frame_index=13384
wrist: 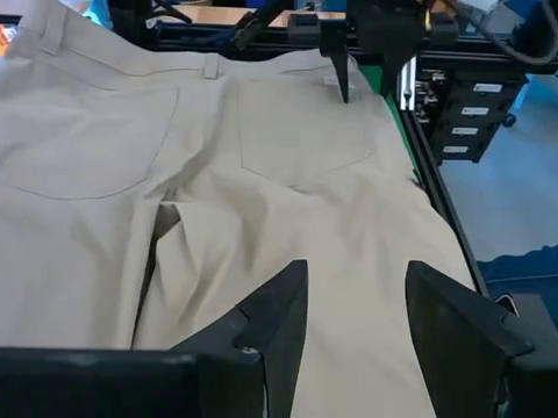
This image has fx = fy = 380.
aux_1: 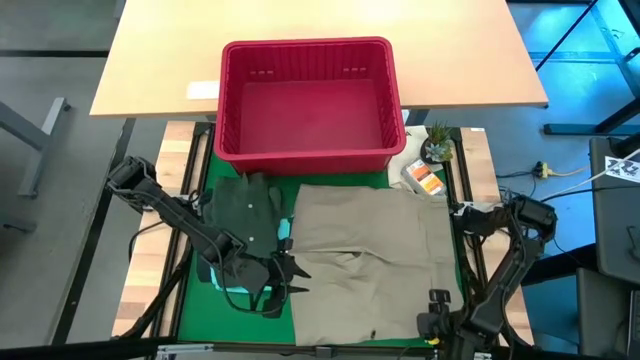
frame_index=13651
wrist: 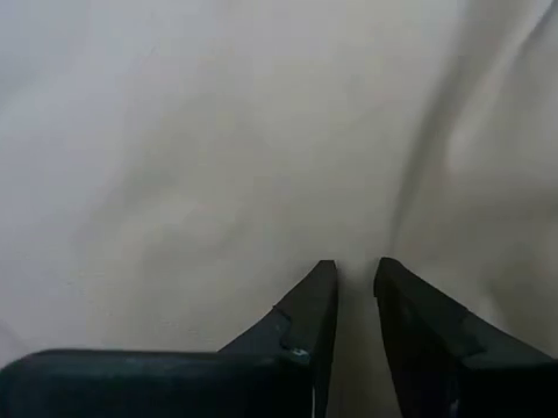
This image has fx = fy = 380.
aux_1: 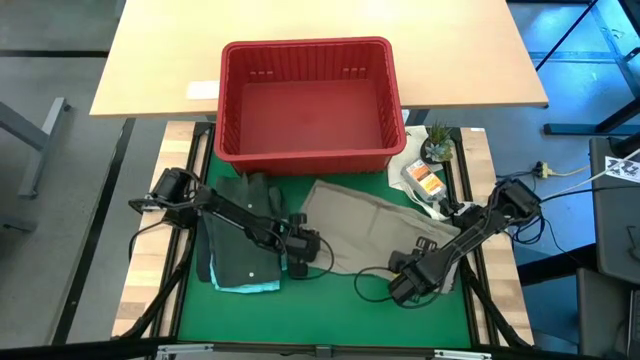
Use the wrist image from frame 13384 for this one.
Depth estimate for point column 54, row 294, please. Roughly 31.4 centimeters.
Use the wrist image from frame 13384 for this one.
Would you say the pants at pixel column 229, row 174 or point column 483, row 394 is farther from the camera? The pants at pixel column 229, row 174, by depth.
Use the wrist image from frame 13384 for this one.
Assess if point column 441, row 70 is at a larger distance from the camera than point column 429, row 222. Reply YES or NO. YES
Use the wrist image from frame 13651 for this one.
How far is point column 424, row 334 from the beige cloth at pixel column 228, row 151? My estimate is 7.9 centimeters.
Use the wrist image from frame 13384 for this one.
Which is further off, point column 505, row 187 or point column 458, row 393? Point column 505, row 187 lies farther out.
